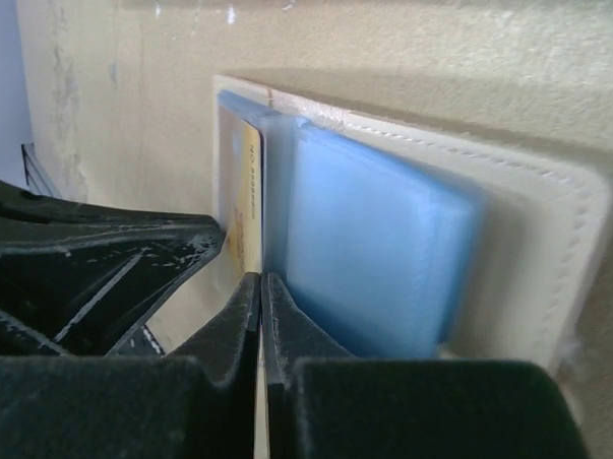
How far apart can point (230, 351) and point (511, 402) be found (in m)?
0.055

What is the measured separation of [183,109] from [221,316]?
0.494 ft

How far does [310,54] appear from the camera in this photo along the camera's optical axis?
0.146 metres

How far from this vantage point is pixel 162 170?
10.04 inches

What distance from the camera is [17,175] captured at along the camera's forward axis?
0.612 metres

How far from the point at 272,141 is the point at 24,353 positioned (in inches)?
4.86

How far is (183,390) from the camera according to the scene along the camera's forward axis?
3.3cm

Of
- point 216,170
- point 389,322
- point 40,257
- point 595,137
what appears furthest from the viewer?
point 216,170

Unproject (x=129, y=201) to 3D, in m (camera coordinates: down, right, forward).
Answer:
(-0.020, -0.128, 0.308)

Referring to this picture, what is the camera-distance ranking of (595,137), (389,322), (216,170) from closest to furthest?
1. (595,137)
2. (389,322)
3. (216,170)

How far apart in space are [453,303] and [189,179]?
0.159 metres

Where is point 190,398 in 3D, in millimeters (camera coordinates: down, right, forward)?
(13, -9, 34)

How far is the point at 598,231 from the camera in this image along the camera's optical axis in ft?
0.303

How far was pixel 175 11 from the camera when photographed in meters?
0.208

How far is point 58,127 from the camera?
43.7 cm

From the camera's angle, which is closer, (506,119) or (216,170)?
(506,119)

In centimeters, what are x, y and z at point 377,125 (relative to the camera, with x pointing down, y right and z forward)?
(-2.9, 1.9, 12.5)

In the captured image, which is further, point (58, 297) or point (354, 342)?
point (58, 297)

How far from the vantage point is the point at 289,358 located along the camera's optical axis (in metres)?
0.076

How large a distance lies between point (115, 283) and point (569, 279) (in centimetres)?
15.3

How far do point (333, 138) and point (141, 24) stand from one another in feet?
0.584

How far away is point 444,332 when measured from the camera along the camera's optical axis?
11.1 cm

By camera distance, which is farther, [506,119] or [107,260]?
[107,260]
